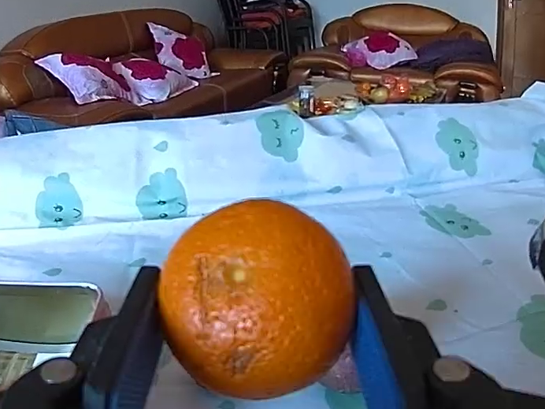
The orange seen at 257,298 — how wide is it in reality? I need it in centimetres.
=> About 4.3 cm
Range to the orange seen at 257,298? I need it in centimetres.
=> About 9.4 cm
